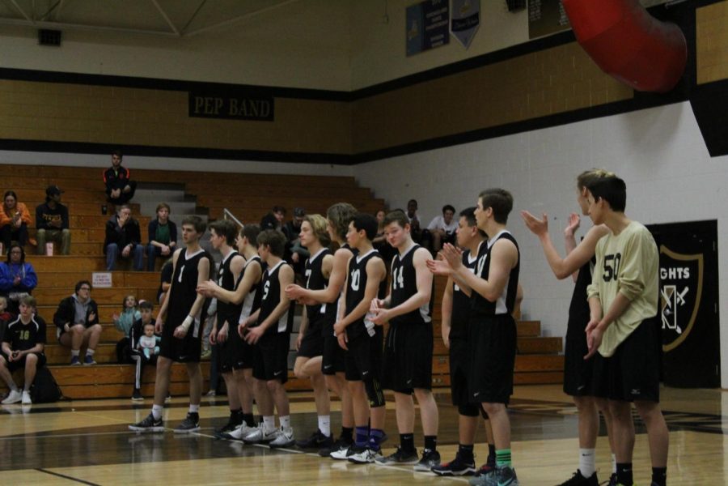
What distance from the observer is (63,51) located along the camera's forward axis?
22.0 meters

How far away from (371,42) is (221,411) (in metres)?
12.9

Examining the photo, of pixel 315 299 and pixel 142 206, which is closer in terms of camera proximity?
pixel 315 299

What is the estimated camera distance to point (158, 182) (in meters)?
22.1

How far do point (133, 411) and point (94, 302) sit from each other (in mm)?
3397

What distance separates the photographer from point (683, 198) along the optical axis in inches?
639

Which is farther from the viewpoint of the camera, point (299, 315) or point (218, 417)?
point (299, 315)

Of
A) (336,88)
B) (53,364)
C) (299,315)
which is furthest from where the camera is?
(336,88)

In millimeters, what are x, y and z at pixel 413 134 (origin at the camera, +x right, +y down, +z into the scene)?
(1021, -2233, 22562)

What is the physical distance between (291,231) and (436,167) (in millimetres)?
4214

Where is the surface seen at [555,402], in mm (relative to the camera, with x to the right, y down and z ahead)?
(2348, 1961, 13492)

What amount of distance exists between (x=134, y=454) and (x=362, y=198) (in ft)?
48.4

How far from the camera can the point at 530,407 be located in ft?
42.1

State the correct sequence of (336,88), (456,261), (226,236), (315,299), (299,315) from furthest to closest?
(336,88)
(299,315)
(226,236)
(315,299)
(456,261)

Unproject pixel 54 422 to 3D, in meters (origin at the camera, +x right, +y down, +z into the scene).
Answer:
(-3.31, 1.92, 11.77)

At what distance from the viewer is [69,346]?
15.7m

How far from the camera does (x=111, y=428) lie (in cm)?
1101

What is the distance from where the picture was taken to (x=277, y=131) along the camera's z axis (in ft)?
78.7

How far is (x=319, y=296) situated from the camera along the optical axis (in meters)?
8.82

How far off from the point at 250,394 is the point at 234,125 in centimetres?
1413

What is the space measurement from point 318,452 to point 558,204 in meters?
10.5

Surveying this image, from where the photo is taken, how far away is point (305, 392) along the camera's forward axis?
15.8 m

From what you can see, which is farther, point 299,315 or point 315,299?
point 299,315
